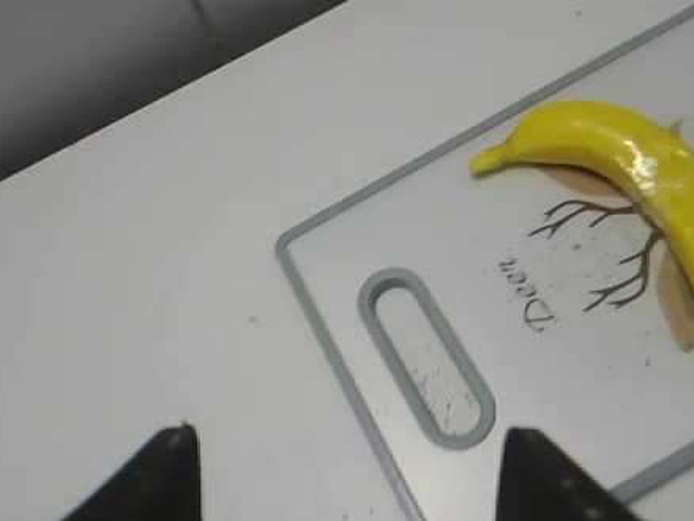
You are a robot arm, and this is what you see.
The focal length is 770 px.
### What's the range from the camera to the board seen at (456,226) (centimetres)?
It's 46.5 cm away.

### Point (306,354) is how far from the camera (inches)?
That's 17.7 in.

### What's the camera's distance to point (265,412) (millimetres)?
The depth is 438 mm.

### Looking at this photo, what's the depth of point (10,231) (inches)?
It's roughly 21.6 in from the lens.

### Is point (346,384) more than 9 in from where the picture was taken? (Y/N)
Y

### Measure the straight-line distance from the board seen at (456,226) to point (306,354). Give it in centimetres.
I get 11.7 cm.

